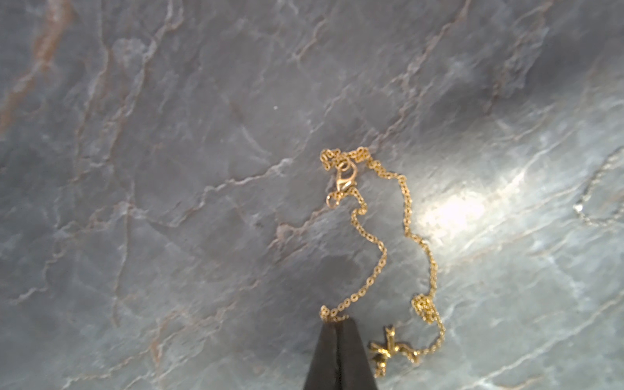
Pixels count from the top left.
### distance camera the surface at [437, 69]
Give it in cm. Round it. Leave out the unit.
7

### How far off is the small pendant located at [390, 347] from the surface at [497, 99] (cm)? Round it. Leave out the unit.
9

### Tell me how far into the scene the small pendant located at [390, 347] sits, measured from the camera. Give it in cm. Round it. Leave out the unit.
10

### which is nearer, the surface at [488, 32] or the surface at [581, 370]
surface at [488, 32]

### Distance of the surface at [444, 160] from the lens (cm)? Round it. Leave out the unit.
8

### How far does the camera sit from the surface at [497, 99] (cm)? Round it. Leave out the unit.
7

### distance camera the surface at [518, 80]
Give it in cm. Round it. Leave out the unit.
7

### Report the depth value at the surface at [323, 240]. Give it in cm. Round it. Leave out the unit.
9

